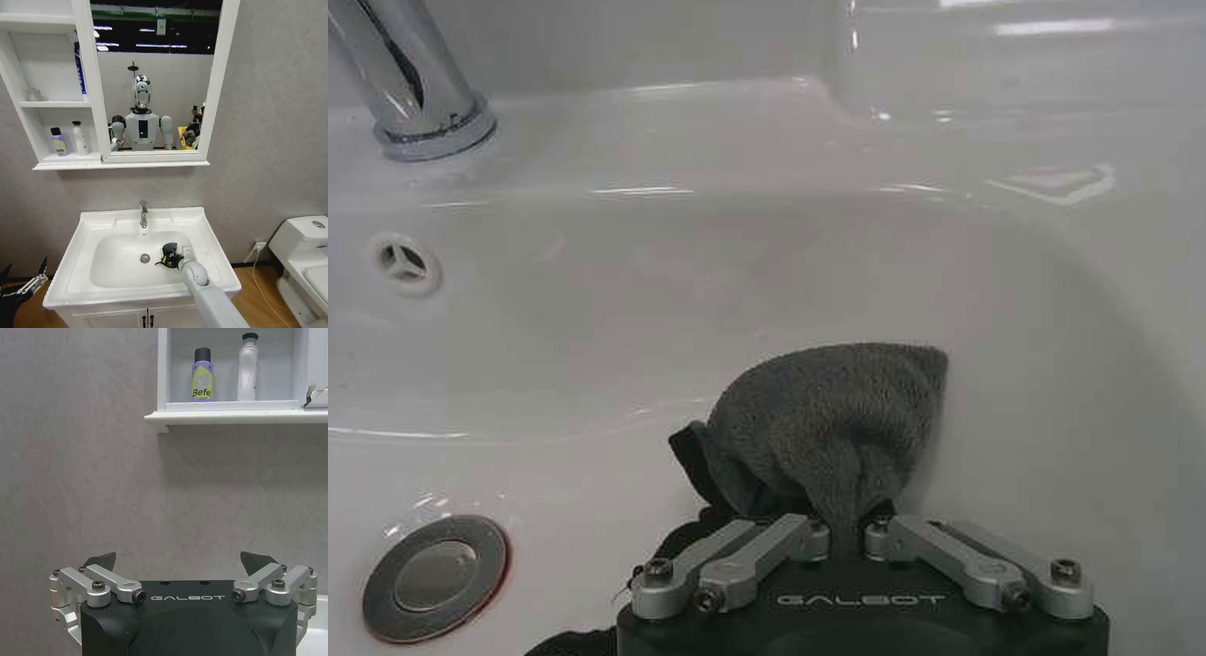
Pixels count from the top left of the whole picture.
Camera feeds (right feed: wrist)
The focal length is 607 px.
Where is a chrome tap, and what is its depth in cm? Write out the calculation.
Pixel: (410, 76)
Edge pixels: (357, 92), (444, 43)
Apparent size = √((444 - 357)² + (92 - 43)²) = 100 px
Real size ≈ 4.2 cm
Distance = focal length × real size / apparent size = 607 × 4.2 / 100 = 25.5 cm
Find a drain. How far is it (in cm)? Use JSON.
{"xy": [434, 576], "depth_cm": 26.8}
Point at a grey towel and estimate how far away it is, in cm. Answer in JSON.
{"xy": [827, 426], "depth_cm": 17.4}
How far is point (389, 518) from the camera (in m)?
0.28
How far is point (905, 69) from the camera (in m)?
0.25
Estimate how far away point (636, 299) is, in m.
0.26
